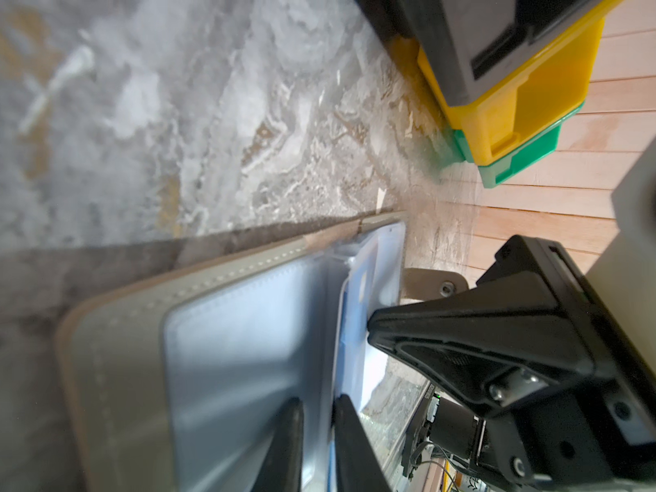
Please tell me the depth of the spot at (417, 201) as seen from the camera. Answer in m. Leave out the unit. 0.197
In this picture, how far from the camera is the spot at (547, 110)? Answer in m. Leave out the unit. 0.196
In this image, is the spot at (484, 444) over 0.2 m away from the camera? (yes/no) Yes.
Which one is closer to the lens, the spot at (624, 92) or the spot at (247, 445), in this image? spot at (247, 445)
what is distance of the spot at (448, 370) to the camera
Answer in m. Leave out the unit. 0.142
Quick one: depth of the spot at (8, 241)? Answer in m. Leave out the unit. 0.036
